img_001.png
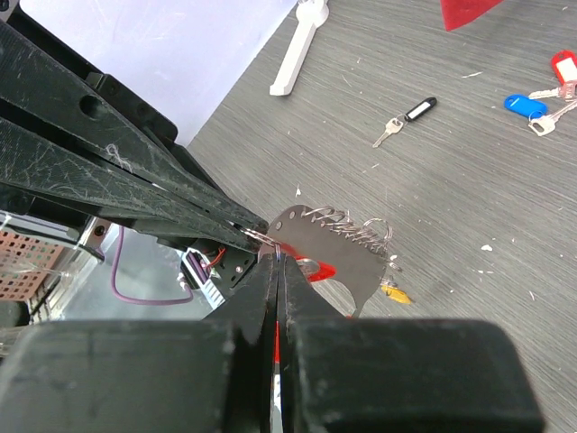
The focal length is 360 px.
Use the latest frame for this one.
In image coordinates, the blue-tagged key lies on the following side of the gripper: right.
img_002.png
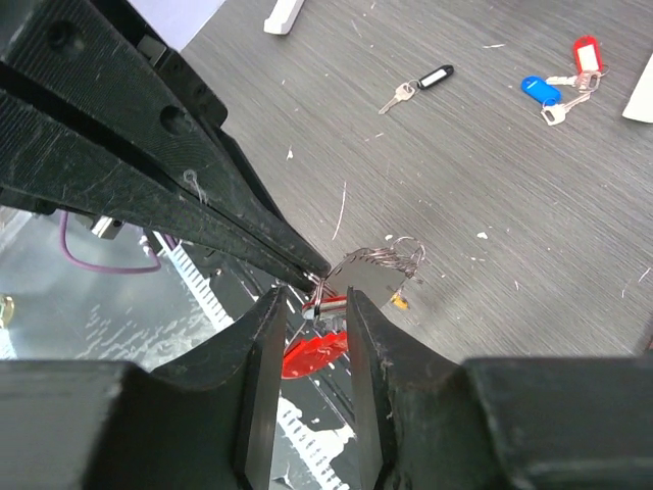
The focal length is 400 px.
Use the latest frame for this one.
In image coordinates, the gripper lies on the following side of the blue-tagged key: left.
